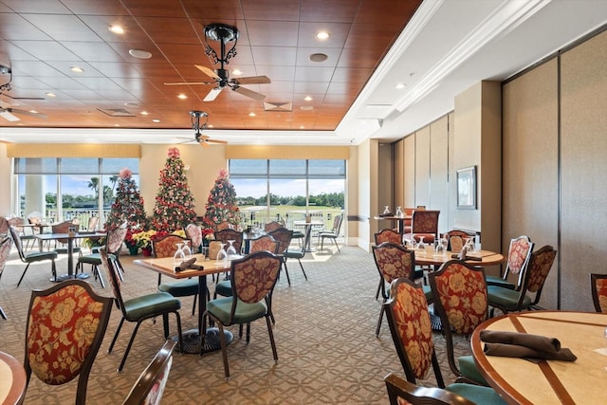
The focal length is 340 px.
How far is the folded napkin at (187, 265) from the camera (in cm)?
310.6
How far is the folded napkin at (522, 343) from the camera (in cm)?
136.5
